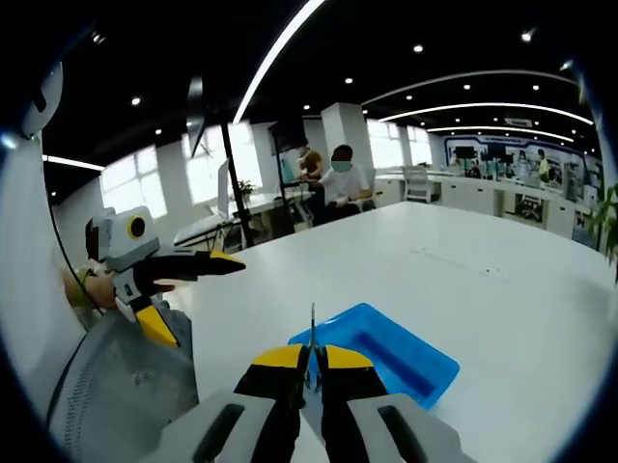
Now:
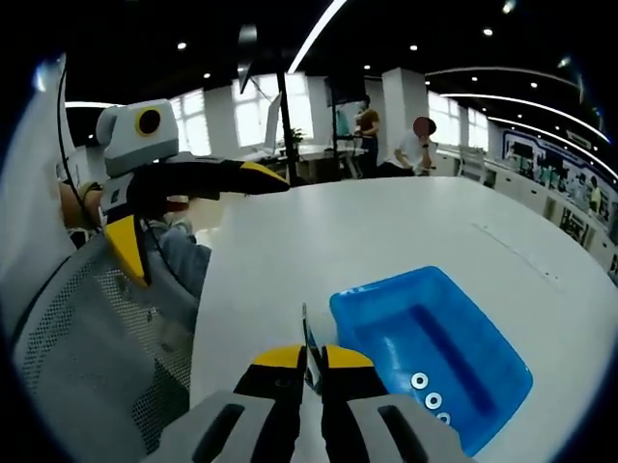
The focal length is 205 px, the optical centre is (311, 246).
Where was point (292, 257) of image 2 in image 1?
[259, 314]
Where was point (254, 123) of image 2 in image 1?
[205, 178]
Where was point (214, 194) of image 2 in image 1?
[194, 277]
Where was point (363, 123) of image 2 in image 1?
[308, 165]
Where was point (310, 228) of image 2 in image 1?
[269, 286]
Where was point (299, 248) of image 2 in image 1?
[264, 305]
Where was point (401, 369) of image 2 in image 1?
hidden
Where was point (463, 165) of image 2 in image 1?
[408, 184]
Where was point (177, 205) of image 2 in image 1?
[165, 287]
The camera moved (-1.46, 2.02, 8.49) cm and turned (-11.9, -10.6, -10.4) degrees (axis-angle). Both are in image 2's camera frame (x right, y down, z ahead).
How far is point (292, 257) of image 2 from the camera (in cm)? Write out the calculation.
Match in image 1: (259, 314)
Lens distortion: small
Without the rotation = (259, 314) rotated by (11.9, 10.6, 10.4) degrees = (292, 262)
Shift in y = 262 − 257 = 5 px, too small to triangulate
Depth by eye ≈ 32.0 cm
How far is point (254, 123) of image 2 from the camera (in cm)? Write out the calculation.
Match in image 1: (205, 178)
Lens distortion: too large to triangulate
Depth by eye ≈ 340.9 cm
